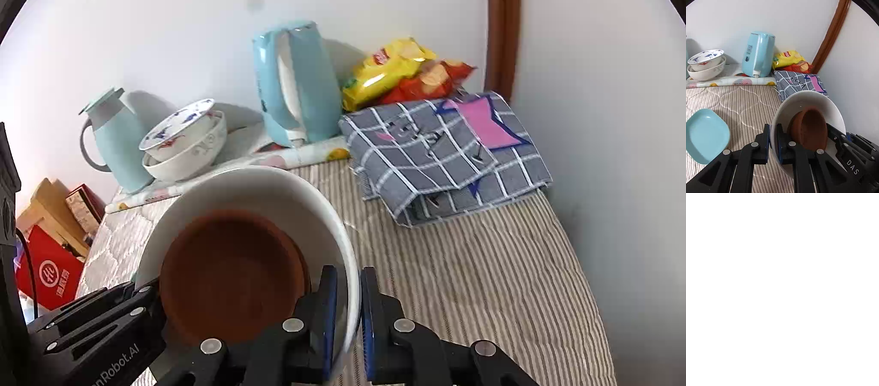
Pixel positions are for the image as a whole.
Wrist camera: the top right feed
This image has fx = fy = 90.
[request] From where the camera stands, is the brown bowl @ (x=812, y=127) or the light blue square plate @ (x=704, y=135) closer?
[reply] the brown bowl
[request] How distant is the light blue square plate @ (x=704, y=135) from the blue electric kettle @ (x=757, y=54)? No need to be exact.
[reply] approx. 12 inches
[request] Please give distance of pixel (x=824, y=147) from the flowered mat @ (x=722, y=81). No need to be exact.
[reply] approx. 15 inches
[request] Tell me which of the large white bowl @ (x=805, y=102) and the blue electric kettle @ (x=757, y=54) is more distant from the lens.
[reply] the blue electric kettle
